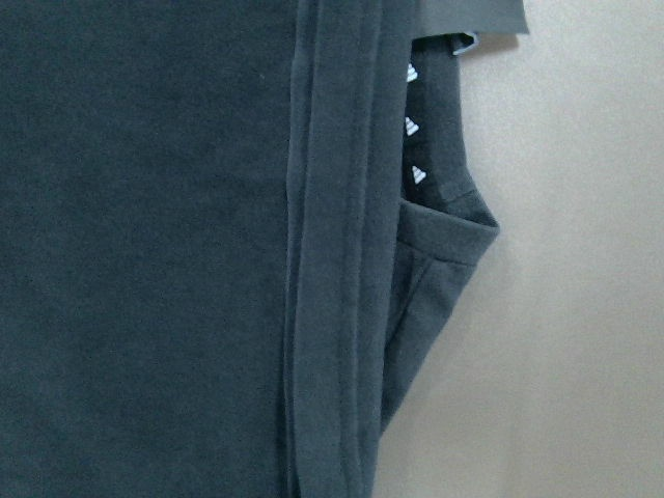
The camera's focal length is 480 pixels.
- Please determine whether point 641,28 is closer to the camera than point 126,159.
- no
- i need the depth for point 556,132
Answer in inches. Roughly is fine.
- It's 8 inches away.
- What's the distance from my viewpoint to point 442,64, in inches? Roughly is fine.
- Its depth is about 7 inches.
